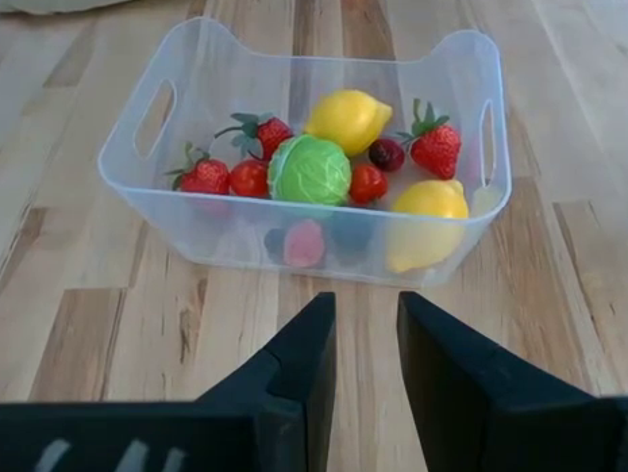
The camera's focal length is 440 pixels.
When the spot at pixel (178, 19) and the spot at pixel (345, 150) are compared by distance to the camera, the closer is the spot at pixel (345, 150).
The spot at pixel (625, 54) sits 36cm from the camera.
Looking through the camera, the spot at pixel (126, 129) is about 24cm away.
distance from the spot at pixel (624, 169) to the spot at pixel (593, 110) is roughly 6cm
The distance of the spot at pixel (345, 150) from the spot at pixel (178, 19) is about 25cm.
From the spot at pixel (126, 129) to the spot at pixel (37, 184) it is 13cm.
